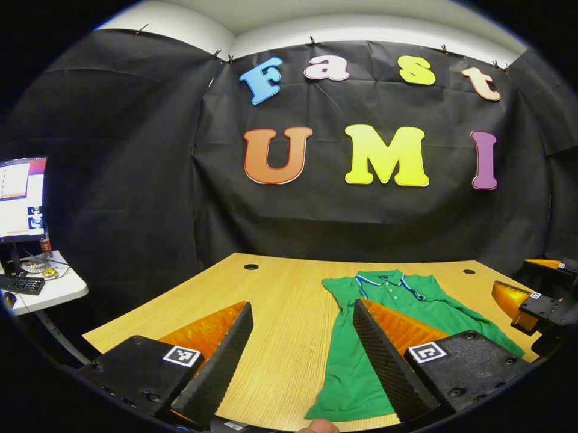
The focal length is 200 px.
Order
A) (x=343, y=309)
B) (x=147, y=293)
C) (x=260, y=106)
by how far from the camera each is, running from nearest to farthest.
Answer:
(x=343, y=309)
(x=147, y=293)
(x=260, y=106)

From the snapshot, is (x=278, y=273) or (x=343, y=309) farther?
(x=278, y=273)

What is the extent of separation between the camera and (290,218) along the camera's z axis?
28.87 inches

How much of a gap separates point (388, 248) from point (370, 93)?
2.467 ft

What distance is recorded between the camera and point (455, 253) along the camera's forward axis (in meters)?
0.586

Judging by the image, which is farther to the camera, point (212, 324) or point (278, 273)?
point (278, 273)

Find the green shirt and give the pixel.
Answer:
[355,367]

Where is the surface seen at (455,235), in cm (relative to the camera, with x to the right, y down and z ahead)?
(69.2, 8.7, 58.1)

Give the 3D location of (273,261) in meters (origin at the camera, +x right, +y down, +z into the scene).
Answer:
(-0.059, 0.190, 0.702)

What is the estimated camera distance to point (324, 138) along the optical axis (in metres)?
0.701

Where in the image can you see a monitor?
[15,201]

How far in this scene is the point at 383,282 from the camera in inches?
19.41

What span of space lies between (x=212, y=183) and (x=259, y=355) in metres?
0.721

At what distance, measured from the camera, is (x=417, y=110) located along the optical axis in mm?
560

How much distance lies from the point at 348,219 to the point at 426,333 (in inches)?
25.28

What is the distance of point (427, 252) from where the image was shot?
625 millimetres

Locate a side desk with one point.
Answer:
(50, 289)

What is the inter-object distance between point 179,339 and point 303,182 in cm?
69.5

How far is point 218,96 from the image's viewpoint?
0.721 meters

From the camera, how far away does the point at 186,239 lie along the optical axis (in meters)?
0.768
